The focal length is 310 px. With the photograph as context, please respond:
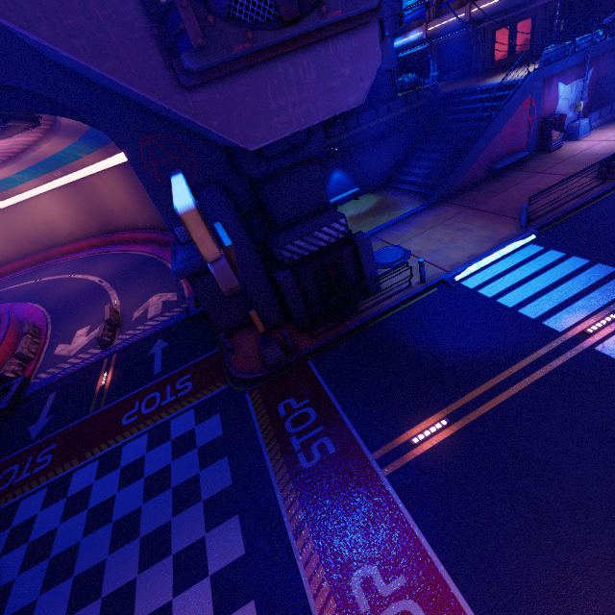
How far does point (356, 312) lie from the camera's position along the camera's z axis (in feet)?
42.1

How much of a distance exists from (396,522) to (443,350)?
5360 millimetres

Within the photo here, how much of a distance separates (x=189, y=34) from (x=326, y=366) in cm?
945

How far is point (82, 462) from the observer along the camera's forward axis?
36.8 feet

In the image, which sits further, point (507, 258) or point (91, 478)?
point (507, 258)

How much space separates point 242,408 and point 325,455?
11.9 ft

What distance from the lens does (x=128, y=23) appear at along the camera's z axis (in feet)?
18.3

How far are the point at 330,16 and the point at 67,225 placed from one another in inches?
1813

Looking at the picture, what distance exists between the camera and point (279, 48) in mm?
5973

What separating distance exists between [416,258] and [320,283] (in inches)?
214

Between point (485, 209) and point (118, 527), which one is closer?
point (118, 527)

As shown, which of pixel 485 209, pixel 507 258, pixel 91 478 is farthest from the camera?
pixel 485 209

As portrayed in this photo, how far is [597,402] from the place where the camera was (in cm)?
753

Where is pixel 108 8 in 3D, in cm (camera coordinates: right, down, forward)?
(-351, -527, 541)

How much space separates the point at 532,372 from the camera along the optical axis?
28.3 ft

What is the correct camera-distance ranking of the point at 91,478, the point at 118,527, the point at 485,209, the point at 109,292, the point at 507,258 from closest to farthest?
the point at 118,527
the point at 91,478
the point at 507,258
the point at 485,209
the point at 109,292

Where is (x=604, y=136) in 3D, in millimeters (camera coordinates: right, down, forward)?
(18195, -10435, 18812)

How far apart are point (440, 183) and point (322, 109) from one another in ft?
44.9

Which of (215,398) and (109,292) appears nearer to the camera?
(215,398)

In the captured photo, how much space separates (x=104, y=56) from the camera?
18.6ft

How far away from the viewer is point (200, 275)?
41.9 ft

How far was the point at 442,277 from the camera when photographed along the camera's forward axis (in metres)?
12.9

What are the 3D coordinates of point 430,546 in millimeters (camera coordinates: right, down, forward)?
(2535, 4941, 6363)
